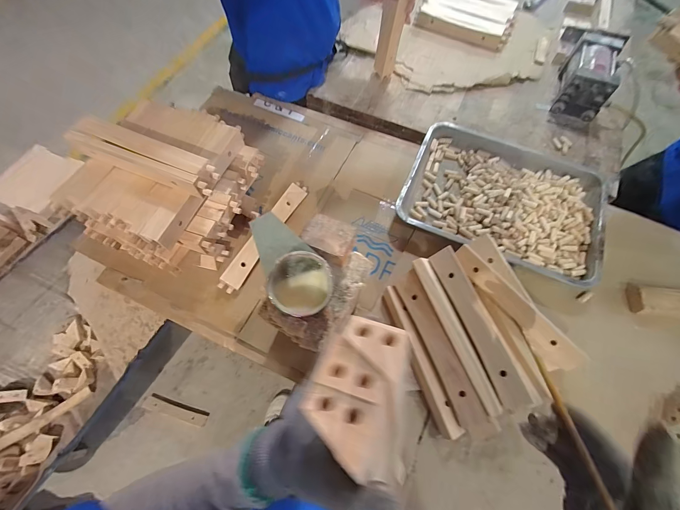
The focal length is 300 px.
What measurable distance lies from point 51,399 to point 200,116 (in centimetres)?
120.2

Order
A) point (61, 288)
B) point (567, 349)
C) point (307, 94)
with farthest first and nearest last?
point (61, 288) → point (307, 94) → point (567, 349)

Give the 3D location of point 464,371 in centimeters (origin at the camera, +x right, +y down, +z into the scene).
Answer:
(18.7, 17.5, 45.0)

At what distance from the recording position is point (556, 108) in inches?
29.69

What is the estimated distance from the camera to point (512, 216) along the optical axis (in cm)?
60.3

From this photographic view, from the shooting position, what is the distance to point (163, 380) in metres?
1.211

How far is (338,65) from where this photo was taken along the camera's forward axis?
84.4cm

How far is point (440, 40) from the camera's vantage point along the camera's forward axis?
88.1cm

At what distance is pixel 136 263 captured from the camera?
2.054ft

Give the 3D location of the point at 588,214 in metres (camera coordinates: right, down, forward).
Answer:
(0.507, -0.084, 0.613)

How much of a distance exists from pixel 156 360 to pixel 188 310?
890 millimetres

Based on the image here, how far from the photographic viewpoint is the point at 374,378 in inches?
7.12

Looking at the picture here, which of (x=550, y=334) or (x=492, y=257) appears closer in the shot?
(x=550, y=334)

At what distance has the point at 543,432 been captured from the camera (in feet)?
0.808

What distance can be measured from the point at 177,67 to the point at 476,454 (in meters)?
2.560

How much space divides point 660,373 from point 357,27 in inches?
41.86

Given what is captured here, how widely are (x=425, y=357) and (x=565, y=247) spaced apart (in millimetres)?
370

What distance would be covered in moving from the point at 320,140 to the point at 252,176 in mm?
228

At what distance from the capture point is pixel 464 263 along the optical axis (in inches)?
21.15

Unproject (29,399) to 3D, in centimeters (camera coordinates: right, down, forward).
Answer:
(-108.2, 50.4, 104.4)

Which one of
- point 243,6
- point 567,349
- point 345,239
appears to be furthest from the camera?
point 243,6

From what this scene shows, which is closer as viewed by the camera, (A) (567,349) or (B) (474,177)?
(A) (567,349)
